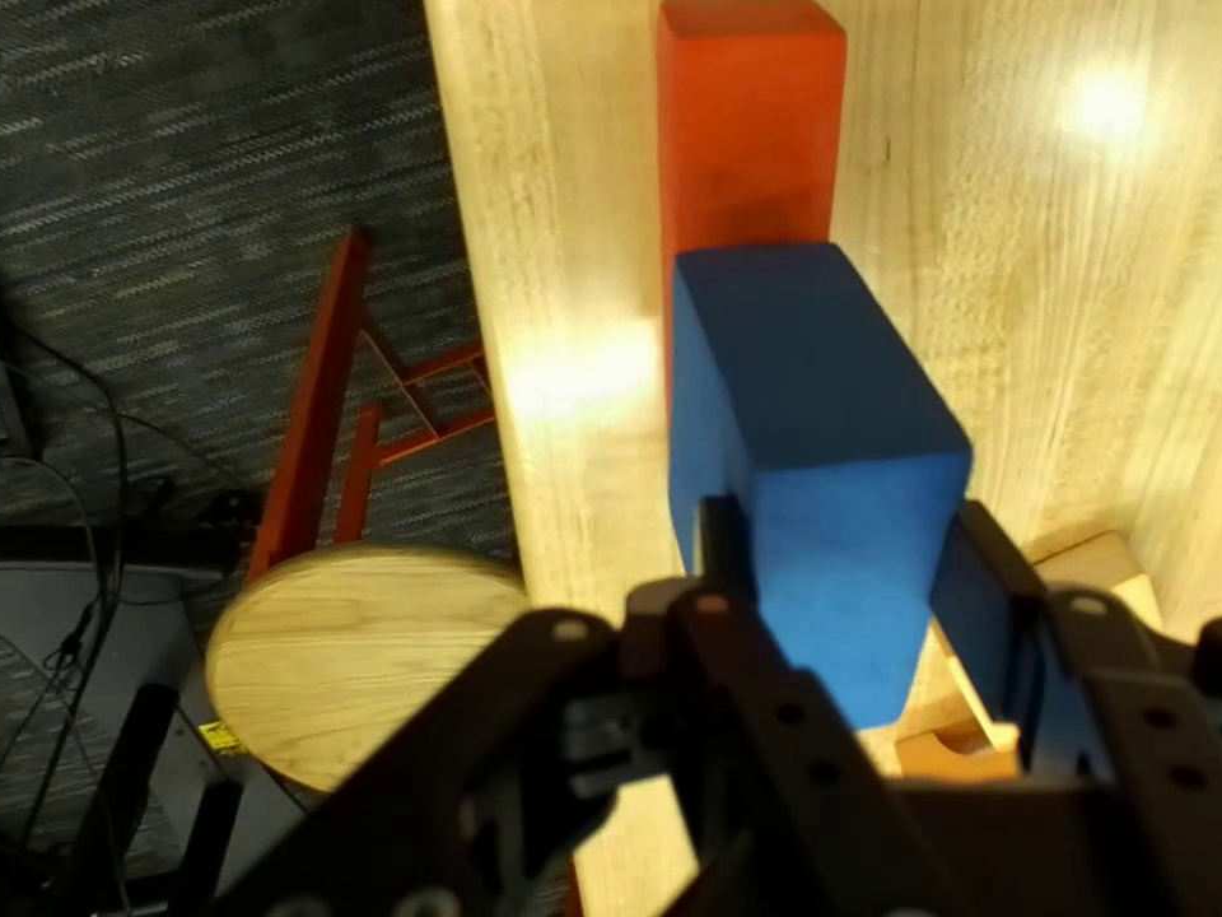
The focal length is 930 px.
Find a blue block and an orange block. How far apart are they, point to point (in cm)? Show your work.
Blue block: pixel (815, 428), depth ≈ 15.0 cm
Orange block: pixel (754, 52), depth ≈ 19.4 cm
Offset across the image ≈ 8.0 cm
Depth offset = 19.4 - 15.0 = 4.4 cm
Total distance = sqrt(offset across the image^2 + depth offset^2) = sqrt(8.0^2 + 4.4^2) = 9.1 cm
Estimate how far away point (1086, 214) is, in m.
0.263
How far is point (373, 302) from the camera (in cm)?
132.6
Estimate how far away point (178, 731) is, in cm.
153.8
